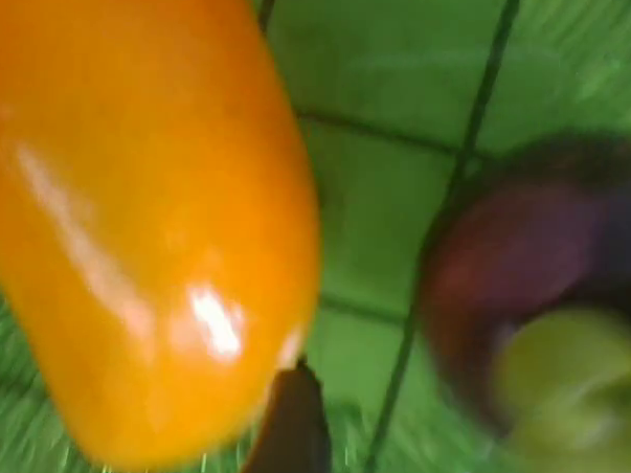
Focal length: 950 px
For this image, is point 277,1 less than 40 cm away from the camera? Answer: Yes.
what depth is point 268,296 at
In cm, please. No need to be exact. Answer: 17 cm.
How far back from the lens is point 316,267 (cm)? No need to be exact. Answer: 18 cm.
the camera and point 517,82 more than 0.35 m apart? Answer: No.
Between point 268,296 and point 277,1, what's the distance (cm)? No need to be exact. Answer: 7 cm.
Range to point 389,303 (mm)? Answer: 210 mm.
